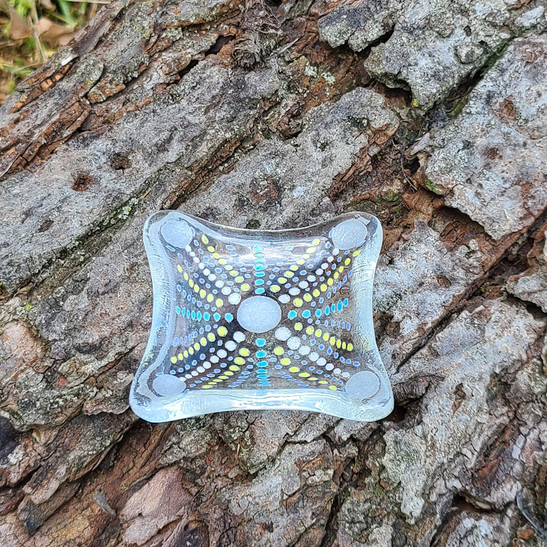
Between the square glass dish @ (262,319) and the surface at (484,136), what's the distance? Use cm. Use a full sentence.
A straight line from the square glass dish @ (262,319) to the surface at (484,136) would be 11.4 centimetres long.
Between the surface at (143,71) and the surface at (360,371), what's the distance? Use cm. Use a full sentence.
A straight line from the surface at (143,71) to the surface at (360,371) would be 15.3 centimetres long.
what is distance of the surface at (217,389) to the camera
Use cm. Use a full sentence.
From where the picture was taken, the surface at (217,389) is about 27.1 centimetres away.
